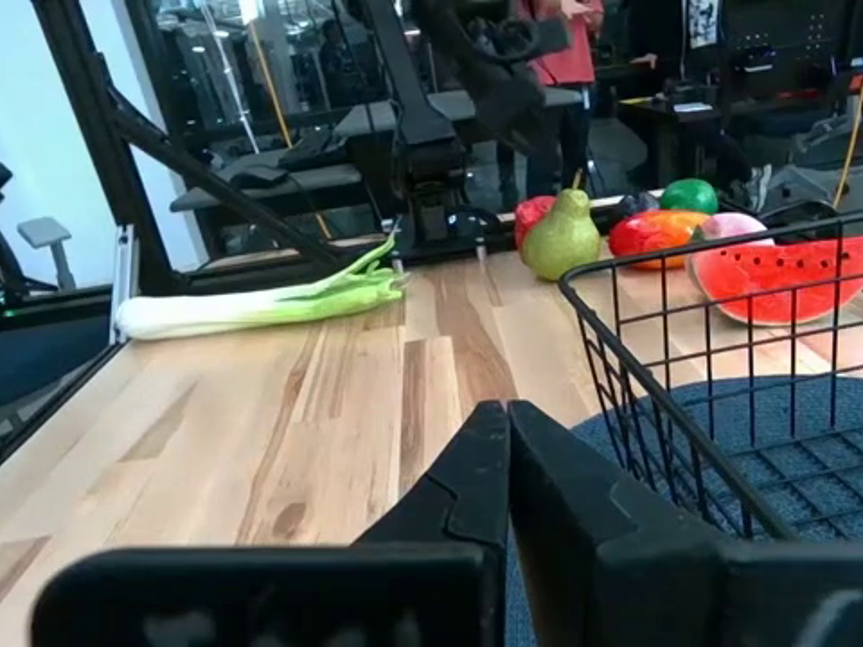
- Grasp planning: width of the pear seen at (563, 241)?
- 3.2 inches.
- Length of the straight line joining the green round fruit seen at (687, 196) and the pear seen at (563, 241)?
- 7.4 inches.
